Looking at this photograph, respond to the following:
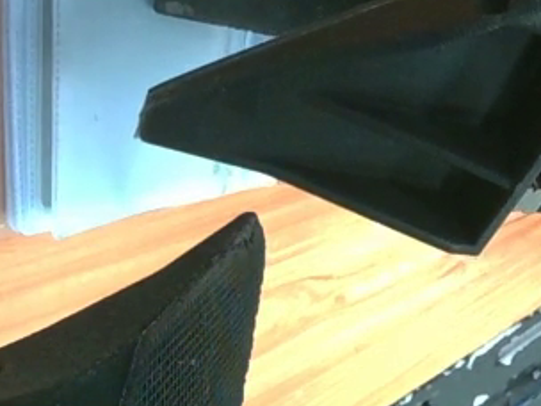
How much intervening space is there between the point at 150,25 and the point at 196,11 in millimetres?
13

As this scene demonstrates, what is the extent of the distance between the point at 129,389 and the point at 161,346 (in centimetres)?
1.0

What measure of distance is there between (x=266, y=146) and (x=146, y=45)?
0.054 metres

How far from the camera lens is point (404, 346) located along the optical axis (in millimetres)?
352

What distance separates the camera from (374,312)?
32.8cm

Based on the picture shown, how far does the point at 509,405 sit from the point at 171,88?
348mm

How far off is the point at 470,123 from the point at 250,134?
4.8cm

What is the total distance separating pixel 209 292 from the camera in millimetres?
112

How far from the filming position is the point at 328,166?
6.92 inches

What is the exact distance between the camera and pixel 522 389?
442 millimetres

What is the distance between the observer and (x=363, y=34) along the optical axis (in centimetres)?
14.8

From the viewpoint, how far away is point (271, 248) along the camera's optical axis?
0.278 metres

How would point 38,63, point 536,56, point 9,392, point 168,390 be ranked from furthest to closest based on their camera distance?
1. point 38,63
2. point 536,56
3. point 168,390
4. point 9,392

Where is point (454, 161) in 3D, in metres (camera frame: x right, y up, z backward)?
(0.040, 0.009, -0.163)

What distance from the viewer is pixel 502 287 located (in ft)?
1.268

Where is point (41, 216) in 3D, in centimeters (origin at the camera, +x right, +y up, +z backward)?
(-5.7, -0.3, -21.1)

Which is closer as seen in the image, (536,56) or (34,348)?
(34,348)

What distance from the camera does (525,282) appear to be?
0.399 metres

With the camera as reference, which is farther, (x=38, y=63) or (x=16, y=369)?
(x=38, y=63)

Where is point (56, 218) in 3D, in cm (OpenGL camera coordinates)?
(-5.3, -0.3, -21.1)

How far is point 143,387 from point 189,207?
0.534ft

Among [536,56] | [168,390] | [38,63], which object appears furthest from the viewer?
[38,63]
